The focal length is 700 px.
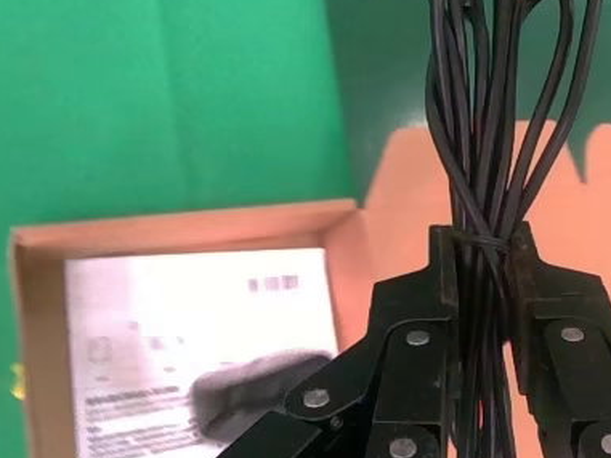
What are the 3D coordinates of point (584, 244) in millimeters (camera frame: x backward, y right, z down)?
(-480, 201, 11)

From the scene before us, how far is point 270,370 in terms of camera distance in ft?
1.36

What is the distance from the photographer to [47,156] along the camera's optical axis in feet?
1.32

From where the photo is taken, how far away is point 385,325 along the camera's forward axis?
0.386 feet

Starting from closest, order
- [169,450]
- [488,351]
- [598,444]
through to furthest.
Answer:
[598,444]
[488,351]
[169,450]

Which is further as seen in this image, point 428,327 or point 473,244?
point 473,244

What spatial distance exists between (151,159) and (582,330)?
1.139ft

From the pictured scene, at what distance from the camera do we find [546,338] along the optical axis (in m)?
0.11

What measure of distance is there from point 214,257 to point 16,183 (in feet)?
0.35

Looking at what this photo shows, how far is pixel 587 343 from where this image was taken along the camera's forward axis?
10.4 centimetres

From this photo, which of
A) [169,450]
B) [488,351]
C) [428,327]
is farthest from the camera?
[169,450]

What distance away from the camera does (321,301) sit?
440 millimetres

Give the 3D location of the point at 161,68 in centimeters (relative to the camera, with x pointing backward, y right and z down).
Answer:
(-44.2, -8.3, -9.6)

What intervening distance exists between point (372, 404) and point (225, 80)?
376 mm

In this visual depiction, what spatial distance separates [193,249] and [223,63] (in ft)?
0.41

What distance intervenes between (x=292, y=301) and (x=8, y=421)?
15.8 cm

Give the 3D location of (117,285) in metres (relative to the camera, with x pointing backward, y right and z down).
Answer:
(-0.395, -0.097, 0.030)

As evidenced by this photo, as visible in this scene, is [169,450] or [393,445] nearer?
[393,445]

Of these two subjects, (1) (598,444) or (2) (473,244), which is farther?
(2) (473,244)

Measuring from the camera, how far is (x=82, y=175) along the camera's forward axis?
40.9 cm

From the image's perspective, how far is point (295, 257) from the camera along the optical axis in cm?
44.1

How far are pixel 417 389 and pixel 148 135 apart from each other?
35.5cm

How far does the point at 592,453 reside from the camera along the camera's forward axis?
82 millimetres
